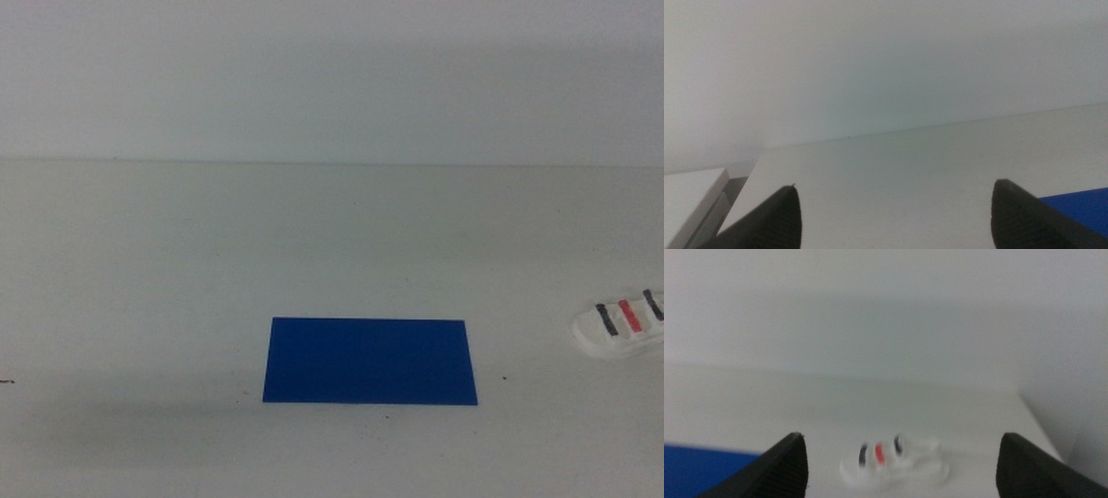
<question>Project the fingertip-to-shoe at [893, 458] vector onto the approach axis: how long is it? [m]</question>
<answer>0.224 meters</answer>
